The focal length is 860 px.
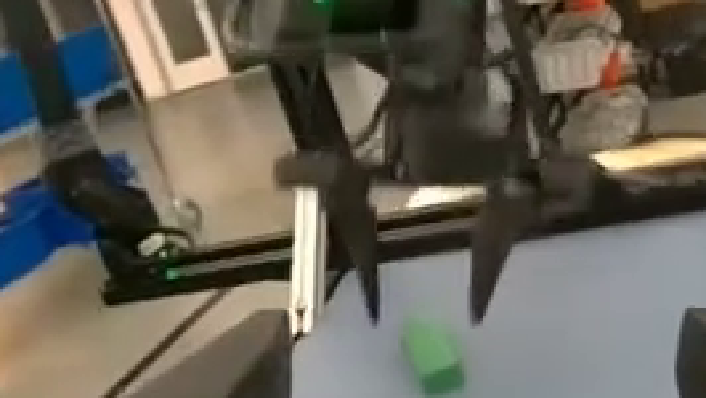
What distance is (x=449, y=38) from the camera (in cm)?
46.4

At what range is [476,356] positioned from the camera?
0.528 metres

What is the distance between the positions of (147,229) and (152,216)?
14mm

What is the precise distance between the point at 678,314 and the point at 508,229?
0.371 ft

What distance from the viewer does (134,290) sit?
84.9 cm

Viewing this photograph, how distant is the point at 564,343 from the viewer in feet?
1.663

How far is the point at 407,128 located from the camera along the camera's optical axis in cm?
46.4

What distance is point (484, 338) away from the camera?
1.792ft

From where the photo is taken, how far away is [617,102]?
285.0cm

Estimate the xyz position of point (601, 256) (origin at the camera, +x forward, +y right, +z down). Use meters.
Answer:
(0.605, 0.179, 0.041)

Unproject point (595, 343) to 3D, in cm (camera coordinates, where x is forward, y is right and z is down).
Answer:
(49.5, 14.3, 8.5)

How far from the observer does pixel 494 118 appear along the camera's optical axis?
1.444 feet

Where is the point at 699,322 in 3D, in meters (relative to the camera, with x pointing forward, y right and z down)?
(0.098, 0.041, 0.014)

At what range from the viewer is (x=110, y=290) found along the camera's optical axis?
2.810 feet
